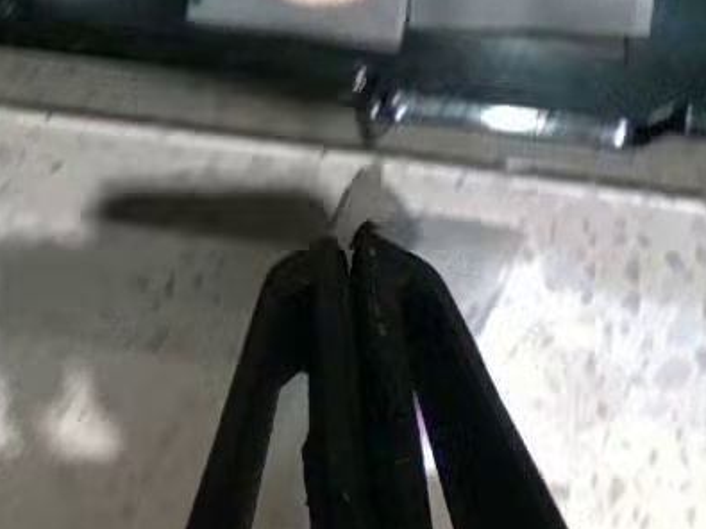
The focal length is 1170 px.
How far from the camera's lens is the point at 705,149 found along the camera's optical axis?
0.183 meters

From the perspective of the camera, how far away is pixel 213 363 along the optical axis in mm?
221

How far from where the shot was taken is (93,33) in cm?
17.1

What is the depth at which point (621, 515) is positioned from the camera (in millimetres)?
219

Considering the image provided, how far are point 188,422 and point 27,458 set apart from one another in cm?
3.2

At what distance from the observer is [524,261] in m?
0.225

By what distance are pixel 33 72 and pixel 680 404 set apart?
0.132 meters

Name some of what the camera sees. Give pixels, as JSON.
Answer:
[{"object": "clear packet", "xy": [440, 254]}]

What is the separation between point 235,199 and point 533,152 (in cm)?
5.8

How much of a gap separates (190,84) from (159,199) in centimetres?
4.7

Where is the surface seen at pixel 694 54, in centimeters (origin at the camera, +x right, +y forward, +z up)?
(6.4, 22.9, 3.9)

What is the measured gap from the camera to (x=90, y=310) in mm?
222

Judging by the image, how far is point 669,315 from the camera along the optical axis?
0.224 m

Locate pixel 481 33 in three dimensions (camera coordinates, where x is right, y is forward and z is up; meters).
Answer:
(0.022, 0.212, 0.041)

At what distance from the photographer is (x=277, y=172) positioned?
0.226 m
